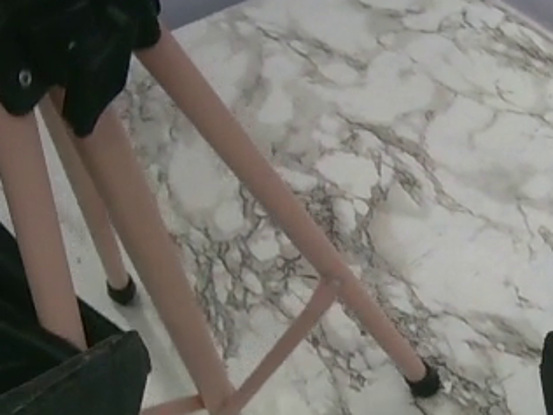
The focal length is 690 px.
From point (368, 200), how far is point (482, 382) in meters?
0.17

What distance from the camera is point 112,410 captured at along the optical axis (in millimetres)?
134

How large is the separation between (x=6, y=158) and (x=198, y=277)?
304 millimetres

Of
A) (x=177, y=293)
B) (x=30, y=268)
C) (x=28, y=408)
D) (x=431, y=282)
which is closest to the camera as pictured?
(x=28, y=408)

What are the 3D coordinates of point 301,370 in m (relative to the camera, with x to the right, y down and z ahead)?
(0.017, 0.108, 0.450)

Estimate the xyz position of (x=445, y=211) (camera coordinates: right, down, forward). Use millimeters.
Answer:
(131, 3, 522)

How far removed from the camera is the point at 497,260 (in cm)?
48.5

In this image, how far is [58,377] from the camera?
4.72 inches

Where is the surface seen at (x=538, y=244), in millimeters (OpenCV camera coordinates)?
(194, 27, 490)

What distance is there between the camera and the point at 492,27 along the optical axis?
0.66 m

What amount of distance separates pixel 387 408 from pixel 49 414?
1.127 feet

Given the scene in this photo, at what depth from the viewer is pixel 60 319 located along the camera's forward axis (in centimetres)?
24.1

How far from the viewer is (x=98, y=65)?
213 millimetres

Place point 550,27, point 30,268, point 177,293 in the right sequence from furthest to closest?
point 550,27 > point 177,293 > point 30,268

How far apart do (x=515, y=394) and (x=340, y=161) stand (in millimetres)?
240

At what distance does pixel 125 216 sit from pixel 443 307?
28.0cm

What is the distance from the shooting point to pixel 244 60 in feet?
2.21

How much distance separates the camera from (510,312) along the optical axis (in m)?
0.46

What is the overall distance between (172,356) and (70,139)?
0.882 feet

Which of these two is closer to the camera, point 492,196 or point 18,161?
point 18,161

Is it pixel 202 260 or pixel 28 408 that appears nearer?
pixel 28 408

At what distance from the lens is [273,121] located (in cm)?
61.1

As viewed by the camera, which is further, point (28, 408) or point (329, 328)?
point (329, 328)
